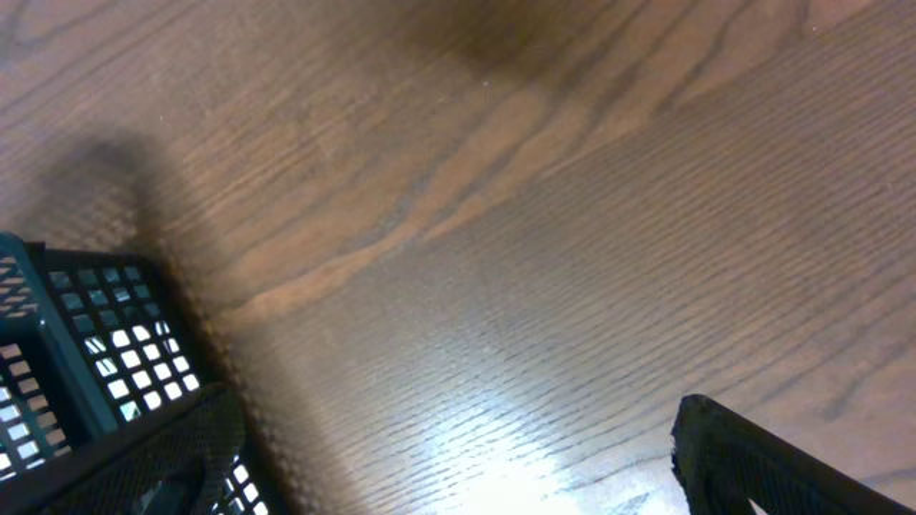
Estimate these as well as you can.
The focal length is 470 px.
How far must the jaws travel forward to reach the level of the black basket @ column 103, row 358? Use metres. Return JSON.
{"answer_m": 0.109}
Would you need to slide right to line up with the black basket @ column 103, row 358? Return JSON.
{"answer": false}
